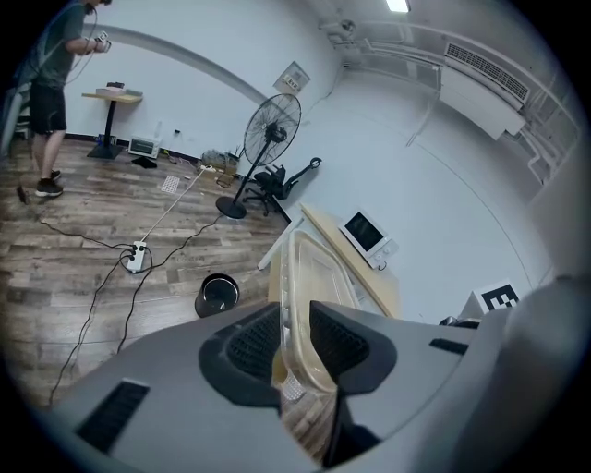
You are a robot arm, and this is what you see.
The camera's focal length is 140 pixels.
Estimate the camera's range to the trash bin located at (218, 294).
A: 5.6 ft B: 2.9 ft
B
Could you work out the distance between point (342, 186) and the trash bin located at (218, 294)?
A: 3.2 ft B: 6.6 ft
B
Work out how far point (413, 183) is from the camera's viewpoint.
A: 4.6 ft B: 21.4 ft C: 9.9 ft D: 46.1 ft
A
